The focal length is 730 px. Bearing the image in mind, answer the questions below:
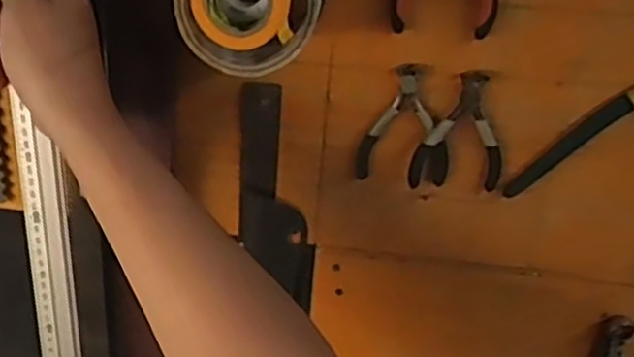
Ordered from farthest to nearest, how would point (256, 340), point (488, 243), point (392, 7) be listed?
point (488, 243) > point (392, 7) > point (256, 340)

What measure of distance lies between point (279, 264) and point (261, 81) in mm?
168

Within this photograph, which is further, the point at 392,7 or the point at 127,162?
the point at 392,7

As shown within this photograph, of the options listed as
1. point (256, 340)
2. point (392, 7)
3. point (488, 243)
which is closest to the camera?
point (256, 340)

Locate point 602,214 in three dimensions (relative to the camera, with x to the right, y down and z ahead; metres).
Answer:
(0.232, 0.031, 0.624)

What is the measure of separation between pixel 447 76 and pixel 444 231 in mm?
134

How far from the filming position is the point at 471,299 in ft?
2.187

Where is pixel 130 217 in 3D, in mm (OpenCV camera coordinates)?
(-124, 26, 470)

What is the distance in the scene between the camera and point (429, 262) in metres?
0.654

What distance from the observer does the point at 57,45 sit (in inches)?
18.31

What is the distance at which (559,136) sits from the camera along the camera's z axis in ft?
1.969

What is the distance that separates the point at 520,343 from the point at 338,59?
1.014 feet

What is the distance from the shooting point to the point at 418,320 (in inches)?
26.83

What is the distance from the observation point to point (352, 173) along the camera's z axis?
62.8cm

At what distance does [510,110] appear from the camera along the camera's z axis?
595mm

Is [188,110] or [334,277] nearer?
[188,110]

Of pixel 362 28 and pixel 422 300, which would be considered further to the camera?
pixel 422 300

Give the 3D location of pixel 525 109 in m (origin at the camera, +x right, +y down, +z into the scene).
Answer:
(0.161, -0.053, 0.596)

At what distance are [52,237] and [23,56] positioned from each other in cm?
16.4

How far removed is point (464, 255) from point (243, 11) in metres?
0.308

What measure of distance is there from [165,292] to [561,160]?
1.106 ft

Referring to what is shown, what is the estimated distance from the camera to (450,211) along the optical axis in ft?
2.058

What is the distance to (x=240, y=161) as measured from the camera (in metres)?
0.628
